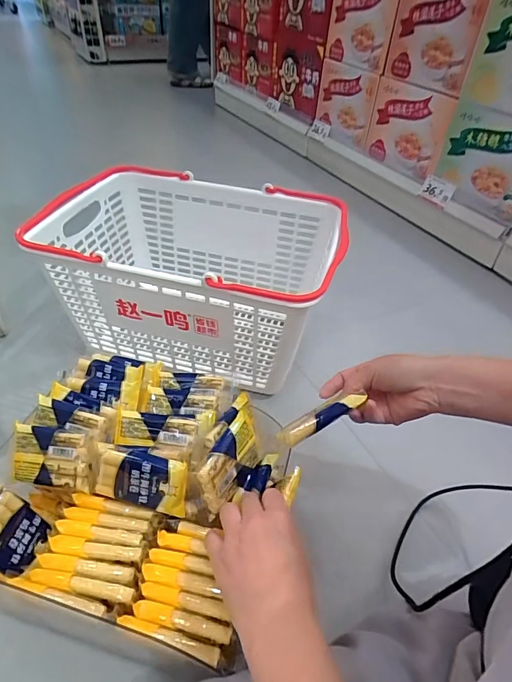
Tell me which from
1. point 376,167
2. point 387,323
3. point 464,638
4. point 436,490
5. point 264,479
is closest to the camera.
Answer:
point 464,638

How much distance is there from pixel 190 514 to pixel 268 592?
0.17 meters

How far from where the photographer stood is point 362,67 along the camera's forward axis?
134.0 centimetres

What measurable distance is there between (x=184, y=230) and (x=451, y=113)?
753 millimetres

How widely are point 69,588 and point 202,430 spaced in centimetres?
18.7

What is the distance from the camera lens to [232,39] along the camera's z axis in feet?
7.62

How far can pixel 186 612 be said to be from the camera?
1.214ft

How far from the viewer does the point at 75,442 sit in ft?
1.45

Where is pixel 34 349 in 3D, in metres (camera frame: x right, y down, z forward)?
(-0.433, 0.016, 0.816)

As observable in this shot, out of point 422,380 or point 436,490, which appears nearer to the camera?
point 422,380

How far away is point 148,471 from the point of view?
1.348ft

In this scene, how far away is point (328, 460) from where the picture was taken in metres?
0.66

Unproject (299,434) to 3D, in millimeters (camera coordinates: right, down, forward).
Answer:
(44, 94, 420)

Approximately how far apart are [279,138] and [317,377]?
5.332 feet

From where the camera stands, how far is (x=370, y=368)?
0.47 m

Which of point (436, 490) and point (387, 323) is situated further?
point (387, 323)

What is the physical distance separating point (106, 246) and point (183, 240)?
0.17m

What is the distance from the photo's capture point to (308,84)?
1.68 meters

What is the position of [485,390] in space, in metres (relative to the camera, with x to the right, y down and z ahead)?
(0.222, 0.048, 0.406)

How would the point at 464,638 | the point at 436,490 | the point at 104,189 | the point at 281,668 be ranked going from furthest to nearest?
the point at 104,189 > the point at 436,490 > the point at 464,638 > the point at 281,668

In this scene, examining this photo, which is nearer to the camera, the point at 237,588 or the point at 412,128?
the point at 237,588

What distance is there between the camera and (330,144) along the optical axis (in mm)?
1640

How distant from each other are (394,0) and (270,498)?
4.352 feet
